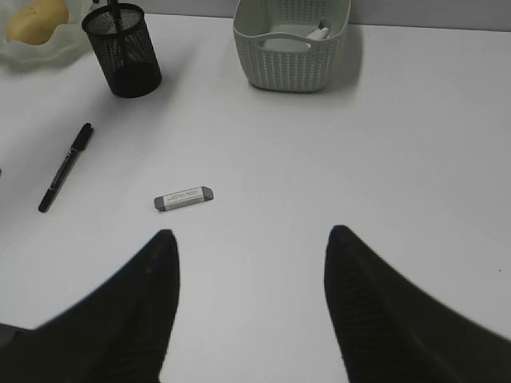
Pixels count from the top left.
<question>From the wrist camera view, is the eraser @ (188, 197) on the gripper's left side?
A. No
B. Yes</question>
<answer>B</answer>
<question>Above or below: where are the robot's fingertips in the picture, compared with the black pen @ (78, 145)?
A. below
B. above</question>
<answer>A</answer>
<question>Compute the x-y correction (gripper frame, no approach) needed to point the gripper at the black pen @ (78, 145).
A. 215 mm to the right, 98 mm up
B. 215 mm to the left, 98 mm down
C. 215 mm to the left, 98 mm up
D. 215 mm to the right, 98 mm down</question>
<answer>B</answer>
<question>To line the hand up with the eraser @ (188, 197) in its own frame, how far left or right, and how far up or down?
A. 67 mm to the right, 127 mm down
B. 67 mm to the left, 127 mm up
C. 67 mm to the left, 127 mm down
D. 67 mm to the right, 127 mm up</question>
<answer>C</answer>
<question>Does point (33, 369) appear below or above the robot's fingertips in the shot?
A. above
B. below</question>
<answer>B</answer>
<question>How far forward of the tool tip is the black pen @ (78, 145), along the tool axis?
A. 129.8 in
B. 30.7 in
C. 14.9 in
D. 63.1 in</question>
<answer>C</answer>
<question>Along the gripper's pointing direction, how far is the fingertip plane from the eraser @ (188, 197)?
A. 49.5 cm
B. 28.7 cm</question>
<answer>B</answer>
